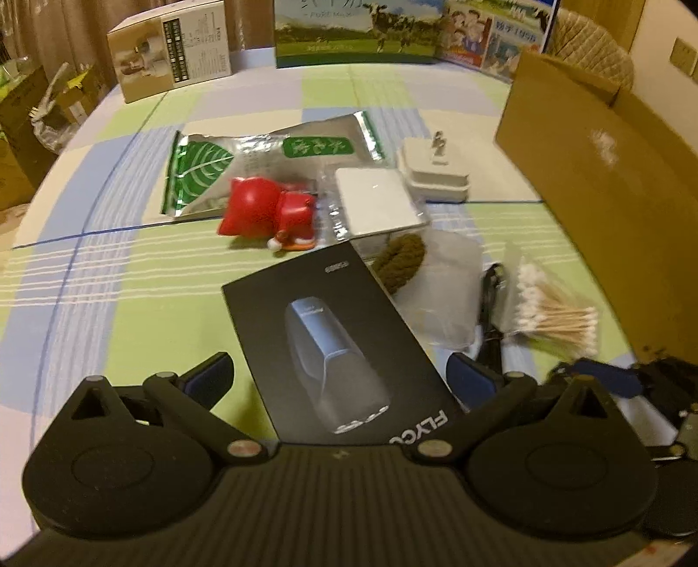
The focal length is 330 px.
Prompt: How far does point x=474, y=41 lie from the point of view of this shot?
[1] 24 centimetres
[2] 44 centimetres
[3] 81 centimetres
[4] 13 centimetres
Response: [2]

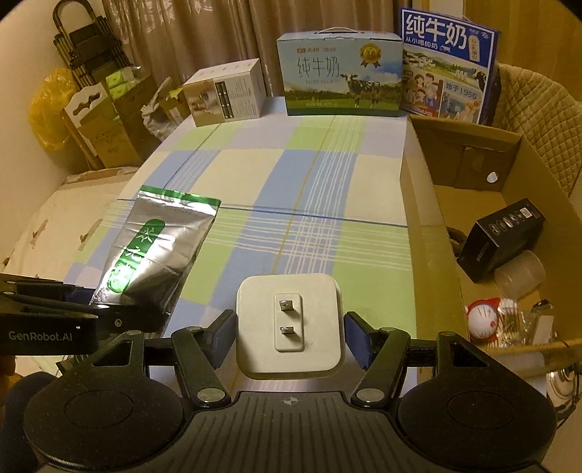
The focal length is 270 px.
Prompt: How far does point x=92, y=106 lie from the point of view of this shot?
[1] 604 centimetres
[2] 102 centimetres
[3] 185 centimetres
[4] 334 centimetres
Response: [2]

